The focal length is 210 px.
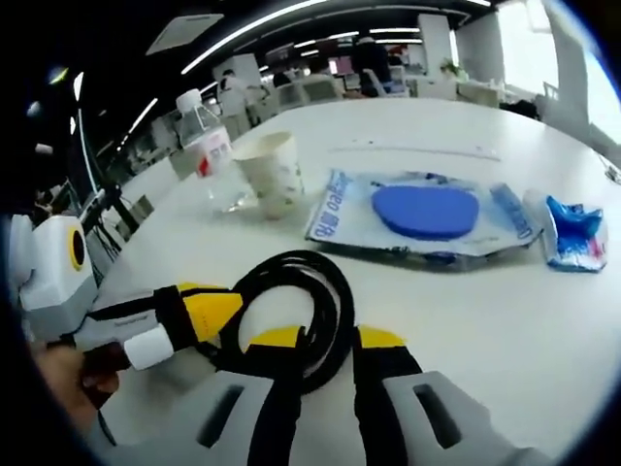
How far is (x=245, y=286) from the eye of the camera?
0.160 meters

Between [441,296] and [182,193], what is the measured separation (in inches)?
20.70

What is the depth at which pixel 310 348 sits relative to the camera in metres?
0.117

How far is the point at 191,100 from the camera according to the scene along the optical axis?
16.6cm

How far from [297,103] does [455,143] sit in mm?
2621

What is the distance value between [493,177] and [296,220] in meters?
0.266

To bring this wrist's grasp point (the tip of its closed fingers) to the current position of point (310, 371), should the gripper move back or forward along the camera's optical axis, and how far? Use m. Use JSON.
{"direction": "back", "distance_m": 0.021}

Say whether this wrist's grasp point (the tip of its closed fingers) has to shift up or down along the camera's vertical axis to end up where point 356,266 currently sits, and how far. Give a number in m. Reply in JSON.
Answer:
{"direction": "up", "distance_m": 0.032}

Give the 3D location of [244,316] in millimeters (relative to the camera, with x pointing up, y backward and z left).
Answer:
(-64, -147, 63)

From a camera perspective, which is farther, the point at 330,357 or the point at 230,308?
the point at 230,308

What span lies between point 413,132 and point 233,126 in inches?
138.55

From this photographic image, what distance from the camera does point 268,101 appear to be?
2.399 m

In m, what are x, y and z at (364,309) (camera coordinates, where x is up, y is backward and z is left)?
(-0.050, -0.133, -0.028)

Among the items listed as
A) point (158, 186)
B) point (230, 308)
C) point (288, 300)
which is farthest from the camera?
point (158, 186)

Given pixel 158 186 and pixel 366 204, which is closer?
pixel 366 204

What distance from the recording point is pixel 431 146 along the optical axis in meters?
0.284

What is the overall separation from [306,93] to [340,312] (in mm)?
2573

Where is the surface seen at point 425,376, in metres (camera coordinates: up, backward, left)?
(-0.051, -0.055, -0.037)

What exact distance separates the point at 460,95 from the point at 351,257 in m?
4.307

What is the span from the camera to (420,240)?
15.4 cm

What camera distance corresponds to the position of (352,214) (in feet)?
0.635

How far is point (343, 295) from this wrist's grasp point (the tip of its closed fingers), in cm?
1.8

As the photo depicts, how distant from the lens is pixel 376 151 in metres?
0.298

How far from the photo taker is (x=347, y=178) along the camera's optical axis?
0.718 feet

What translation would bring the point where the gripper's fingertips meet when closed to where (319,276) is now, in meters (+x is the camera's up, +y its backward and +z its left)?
(0.024, -0.031, 0.014)

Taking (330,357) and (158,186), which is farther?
(158,186)

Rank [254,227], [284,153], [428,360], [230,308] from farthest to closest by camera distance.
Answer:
[254,227] > [284,153] > [230,308] > [428,360]
